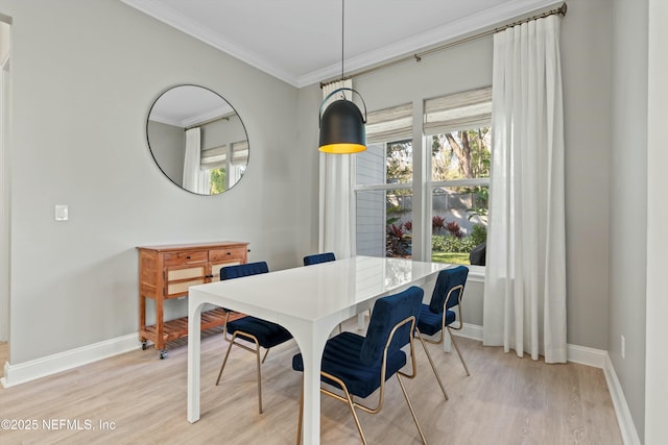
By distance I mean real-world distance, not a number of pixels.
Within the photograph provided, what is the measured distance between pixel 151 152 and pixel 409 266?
7.86 feet

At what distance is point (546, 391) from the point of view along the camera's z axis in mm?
2092

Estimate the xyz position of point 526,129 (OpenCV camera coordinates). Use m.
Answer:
(1.56, -0.75, 2.62)

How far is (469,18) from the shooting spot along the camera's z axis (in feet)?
9.55

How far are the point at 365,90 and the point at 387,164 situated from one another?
2.85ft

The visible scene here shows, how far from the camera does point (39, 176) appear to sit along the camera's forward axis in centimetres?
223

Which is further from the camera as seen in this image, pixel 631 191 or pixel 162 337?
pixel 162 337

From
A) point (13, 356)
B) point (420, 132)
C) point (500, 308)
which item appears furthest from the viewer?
point (420, 132)

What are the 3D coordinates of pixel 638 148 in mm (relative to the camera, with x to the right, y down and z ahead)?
(1512, -368, 1610)

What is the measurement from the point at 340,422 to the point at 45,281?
2.22 meters

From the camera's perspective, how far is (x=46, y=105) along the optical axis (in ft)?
7.40

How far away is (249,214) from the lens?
3.67 metres

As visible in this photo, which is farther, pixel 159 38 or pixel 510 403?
pixel 159 38

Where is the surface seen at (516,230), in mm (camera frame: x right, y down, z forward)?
(1497, 69, 2664)

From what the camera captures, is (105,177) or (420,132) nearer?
(105,177)

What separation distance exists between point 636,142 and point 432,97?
1.85m

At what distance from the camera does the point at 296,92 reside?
426 cm

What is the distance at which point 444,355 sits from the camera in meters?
2.63

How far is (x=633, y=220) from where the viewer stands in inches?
65.9

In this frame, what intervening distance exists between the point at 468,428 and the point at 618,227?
1555 mm

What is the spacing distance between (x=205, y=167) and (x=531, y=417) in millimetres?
3226

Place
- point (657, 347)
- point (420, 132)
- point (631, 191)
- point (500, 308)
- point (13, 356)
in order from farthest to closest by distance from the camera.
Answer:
point (420, 132) → point (500, 308) → point (13, 356) → point (631, 191) → point (657, 347)

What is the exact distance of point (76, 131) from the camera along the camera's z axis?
7.84 ft
